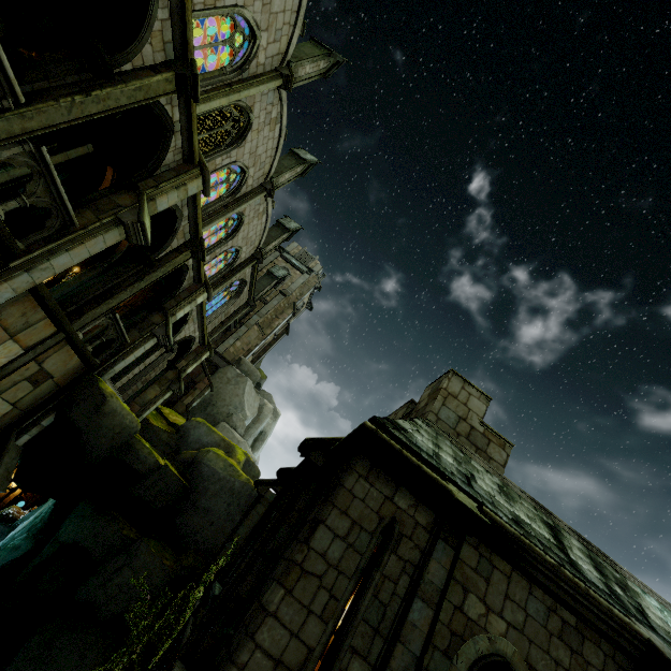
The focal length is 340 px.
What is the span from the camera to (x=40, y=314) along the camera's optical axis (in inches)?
368

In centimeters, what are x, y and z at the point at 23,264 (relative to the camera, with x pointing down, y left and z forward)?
(-158, 696, 770)

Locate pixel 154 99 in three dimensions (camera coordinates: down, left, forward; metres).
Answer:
(-5.54, 4.26, 8.09)

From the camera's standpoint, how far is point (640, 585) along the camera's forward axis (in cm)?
746

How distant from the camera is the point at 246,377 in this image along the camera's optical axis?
2880 cm

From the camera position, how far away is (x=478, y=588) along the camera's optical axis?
529 centimetres

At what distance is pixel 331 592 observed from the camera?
4852mm

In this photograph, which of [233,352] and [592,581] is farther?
[233,352]

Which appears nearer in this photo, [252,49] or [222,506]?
[252,49]

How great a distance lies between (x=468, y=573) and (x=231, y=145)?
18.1 metres

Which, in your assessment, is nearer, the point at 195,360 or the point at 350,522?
the point at 350,522

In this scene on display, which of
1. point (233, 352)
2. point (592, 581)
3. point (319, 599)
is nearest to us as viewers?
point (319, 599)

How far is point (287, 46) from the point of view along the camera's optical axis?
1504 cm

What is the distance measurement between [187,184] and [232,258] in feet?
44.0

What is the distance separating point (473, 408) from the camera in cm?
883

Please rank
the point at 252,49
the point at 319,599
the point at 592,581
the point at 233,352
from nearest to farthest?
the point at 319,599
the point at 592,581
the point at 252,49
the point at 233,352

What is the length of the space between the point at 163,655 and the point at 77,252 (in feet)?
32.3

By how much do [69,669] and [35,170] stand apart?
14.9 metres

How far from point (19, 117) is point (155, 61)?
335 cm

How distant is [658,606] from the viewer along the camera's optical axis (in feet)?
23.4

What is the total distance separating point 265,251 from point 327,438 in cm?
2119

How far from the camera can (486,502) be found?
6234 mm

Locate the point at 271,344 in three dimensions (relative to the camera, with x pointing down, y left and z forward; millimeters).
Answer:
(966, 7106, 37971)
